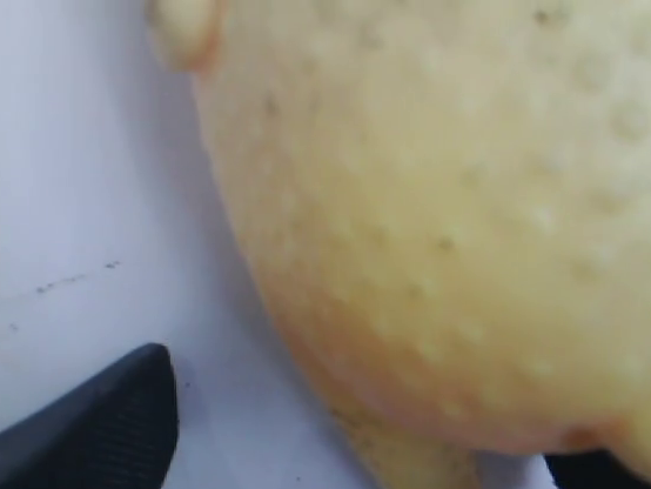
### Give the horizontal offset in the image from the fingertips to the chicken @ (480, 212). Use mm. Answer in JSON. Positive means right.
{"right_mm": 12}

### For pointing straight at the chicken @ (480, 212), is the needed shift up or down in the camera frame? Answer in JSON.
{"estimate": "up"}

